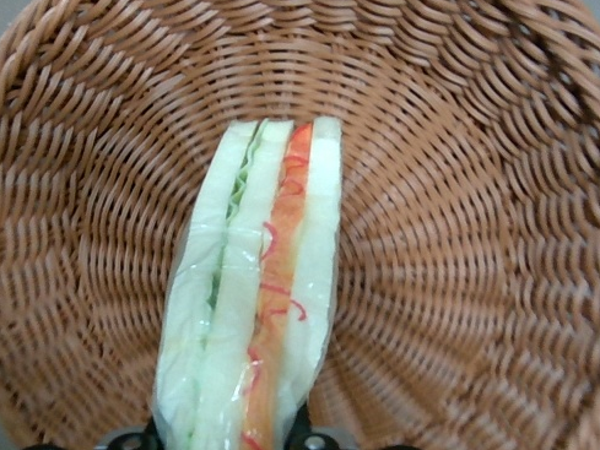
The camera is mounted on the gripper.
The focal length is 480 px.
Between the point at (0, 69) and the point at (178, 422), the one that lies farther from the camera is the point at (0, 69).
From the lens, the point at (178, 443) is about 12.1 centimeters away.
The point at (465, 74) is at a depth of 20.5 centimeters.
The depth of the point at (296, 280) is 14.9 centimeters.
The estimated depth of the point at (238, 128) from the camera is 18.7 centimeters.
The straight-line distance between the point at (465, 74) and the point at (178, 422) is 17.4 centimeters.
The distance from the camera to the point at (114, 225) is 23.3 centimeters.
